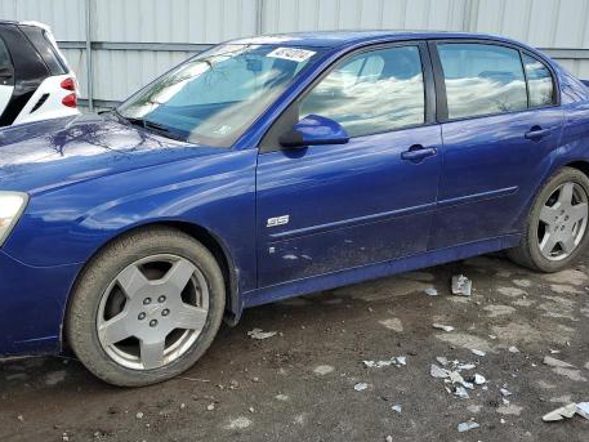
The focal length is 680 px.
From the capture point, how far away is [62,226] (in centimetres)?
266

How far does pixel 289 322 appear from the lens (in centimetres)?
378

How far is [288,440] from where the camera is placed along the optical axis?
8.77 feet

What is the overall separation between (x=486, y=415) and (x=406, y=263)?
1.12m

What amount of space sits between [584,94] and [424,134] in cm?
159

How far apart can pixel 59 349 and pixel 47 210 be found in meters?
0.60

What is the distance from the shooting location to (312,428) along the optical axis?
9.05 ft

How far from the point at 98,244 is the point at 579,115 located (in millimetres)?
3290

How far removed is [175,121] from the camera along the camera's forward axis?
355 centimetres

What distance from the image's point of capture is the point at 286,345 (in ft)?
11.5

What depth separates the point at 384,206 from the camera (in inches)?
141

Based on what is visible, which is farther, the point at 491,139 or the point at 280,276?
the point at 491,139

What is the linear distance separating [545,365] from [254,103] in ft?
6.27

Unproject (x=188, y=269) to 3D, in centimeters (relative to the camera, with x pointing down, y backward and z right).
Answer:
(22, -299, -47)

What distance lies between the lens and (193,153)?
122 inches

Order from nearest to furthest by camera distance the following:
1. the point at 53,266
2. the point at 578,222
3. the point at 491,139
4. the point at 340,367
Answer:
the point at 53,266, the point at 340,367, the point at 491,139, the point at 578,222

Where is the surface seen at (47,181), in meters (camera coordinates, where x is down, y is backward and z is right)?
(-0.17, -2.76, -1.02)

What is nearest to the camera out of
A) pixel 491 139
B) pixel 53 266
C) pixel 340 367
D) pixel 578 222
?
pixel 53 266

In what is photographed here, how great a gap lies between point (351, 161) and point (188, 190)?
2.98ft

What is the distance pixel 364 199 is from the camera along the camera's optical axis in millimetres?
3492

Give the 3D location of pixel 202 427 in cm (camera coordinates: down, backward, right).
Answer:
(84, -274, -37)

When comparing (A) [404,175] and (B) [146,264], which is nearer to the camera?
(B) [146,264]

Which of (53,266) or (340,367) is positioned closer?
(53,266)
